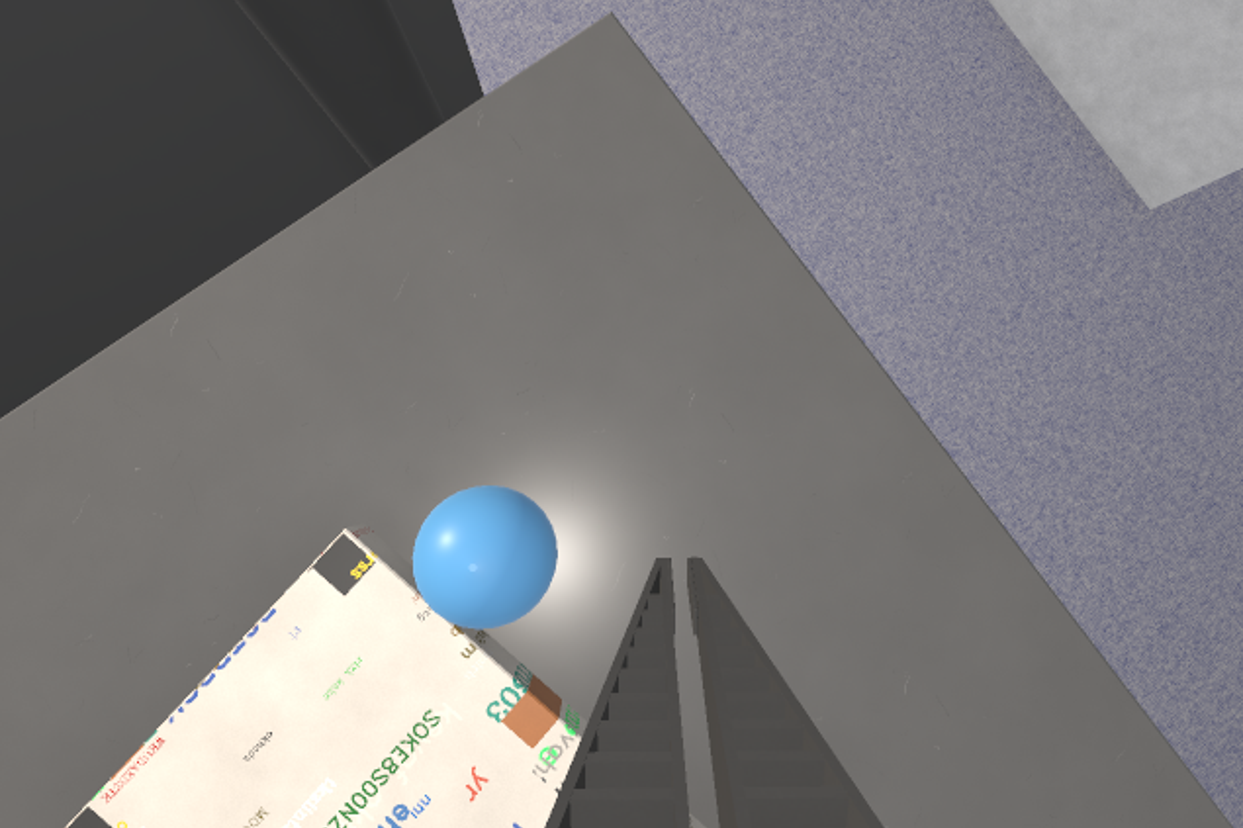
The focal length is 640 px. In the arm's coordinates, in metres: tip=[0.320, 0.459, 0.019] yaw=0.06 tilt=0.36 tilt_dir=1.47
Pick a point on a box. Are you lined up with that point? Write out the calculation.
Box: at (310, 774)
Going straight down, the gripper lands at: (649, 524)
Offset right in the image: about -0.138 m
Offset up in the image: about -0.095 m
Image right, in the arm's axes = (cos(yaw), sin(yaw)) = (cos(0.06), sin(0.06)) = (0.998, 0.060)
Image up, in the arm's axes = (-sin(yaw), cos(yaw)) = (-0.060, 0.998)
Move = offset right * image right + offset up * image up = -0.138 * (0.998, 0.060) + (-0.095) * (-0.060, 0.998) = (-0.132, -0.103) m
Target = tip + move = (0.320, 0.459) + (-0.132, -0.103) = (0.188, 0.356) m
Length of the move = sqrt((-0.132)^2 + (-0.103)^2) = 0.167 m
Lined up (within 0.02 m)? 0.167 >= 0.02, so no
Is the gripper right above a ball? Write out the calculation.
Ball: at (484, 556)
Going straight down, the gripper lands at: (649, 524)
Offset right in the image: about -0.064 m
Offset up in the image: about -0.005 m
Image right, in the arm's axes = (cos(yaw), sin(yaw)) = (cos(0.06), sin(0.06)) = (0.998, 0.060)
Image up, in the arm's axes = (-sin(yaw), cos(yaw)) = (-0.060, 0.998)
Move = offset right * image right + offset up * image up = -0.064 * (0.998, 0.060) + (-0.005) * (-0.060, 0.998) = (-0.064, -0.009) m
Target = tip + move = (0.320, 0.459) + (-0.064, -0.009) = (0.256, 0.450) m
Length of the move = sqrt((-0.064)^2 + (-0.009)^2) = 0.065 m
Lined up (within 0.02 m)? 0.065 >= 0.02, so no
